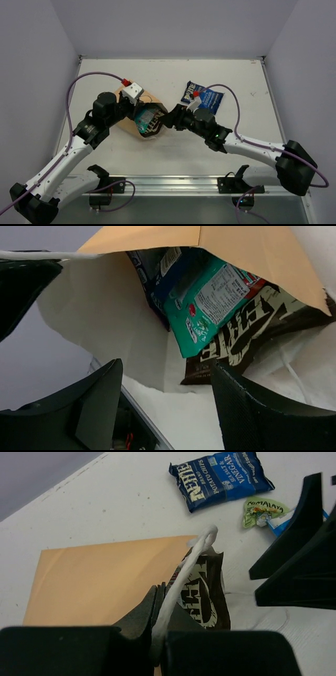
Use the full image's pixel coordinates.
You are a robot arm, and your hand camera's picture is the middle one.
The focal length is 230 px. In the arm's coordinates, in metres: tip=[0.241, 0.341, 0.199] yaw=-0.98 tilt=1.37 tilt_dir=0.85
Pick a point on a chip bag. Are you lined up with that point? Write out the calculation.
Chip bag: at (255, 338)
Going straight down, the gripper lands at: (292, 385)
Offset right in the picture: about 0.005 m (measured parallel to the ground, though from here the point appears left of the landing spot)
Offset up in the picture: about 0.038 m
Picture right, in the arm's axes = (cos(yaw), sin(yaw)) = (cos(-0.98), sin(-0.98)) = (0.557, -0.830)
Picture up, in the arm's axes = (-sin(yaw), cos(yaw)) = (0.830, 0.557)
Move = offset right * picture right + offset up * picture up = 0.005 * (0.557, -0.830) + 0.038 * (0.830, 0.557) = (0.034, 0.017) m
New position = tip + move = (0.241, 0.341) + (0.034, 0.017) = (0.275, 0.358) m
Distance to move = sqrt(0.034^2 + 0.017^2) = 0.038 m
Lined up (within 0.02 m)? 0.038 >= 0.02, so no
